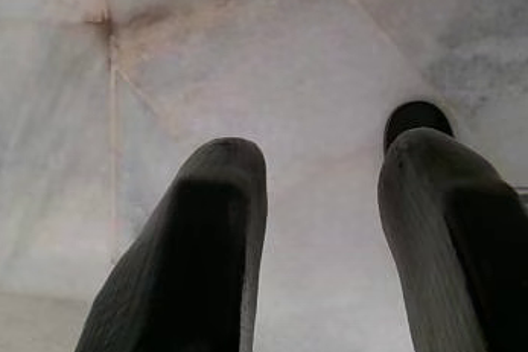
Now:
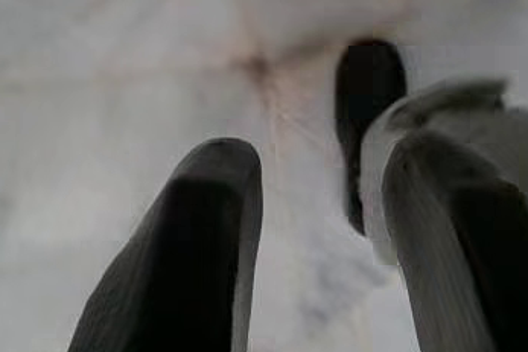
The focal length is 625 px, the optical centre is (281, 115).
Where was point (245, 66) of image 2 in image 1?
[96, 25]
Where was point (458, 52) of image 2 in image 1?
[282, 36]
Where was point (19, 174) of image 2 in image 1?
out of view
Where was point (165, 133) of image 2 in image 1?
[21, 78]
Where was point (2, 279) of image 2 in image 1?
out of view
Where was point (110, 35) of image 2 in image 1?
out of view
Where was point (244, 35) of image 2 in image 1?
out of view
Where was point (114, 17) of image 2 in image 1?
out of view
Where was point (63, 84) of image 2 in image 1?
out of view
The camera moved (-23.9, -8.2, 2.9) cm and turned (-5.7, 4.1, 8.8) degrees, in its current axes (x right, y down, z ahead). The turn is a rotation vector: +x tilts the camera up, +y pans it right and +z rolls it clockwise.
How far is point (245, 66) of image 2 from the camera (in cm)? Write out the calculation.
In image 1: (96, 25)
Lens distortion: small
Without the rotation = (96, 25) rotated by (5.7, -4.1, -8.8) degrees = (25, -8)
Disparity in x = 25 - 245 = -220 px
Pixels from centre = 25 - 281 = -256 px
Depth = (focal length * move right - pixels from centre * move ahead) / disparity = (625 * (-23.9) - (-256) * 2.9) / (-220) = (-14937.5 - (-742.4)) / (-220) = -14195.1 / (-220) = 64.5 cm
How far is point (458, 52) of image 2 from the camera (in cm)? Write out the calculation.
In image 1: (282, 36)
Lens distortion: small
Without the rotation = (282, 36) rotated by (5.7, -4.1, -8.8) degrees = (220, -24)
Disparity in x = 220 - 458 = -238 px
Pixels from centre = 220 - 281 = -61 px
Depth = (focal length * move right - pixels from centre * move ahead) / disparity = (625 * (-23.9) - (-61) * 2.9) / (-238) = (-14937.5 - (-176.9)) / (-238) = -14760.6 / (-238) = 62.0 cm
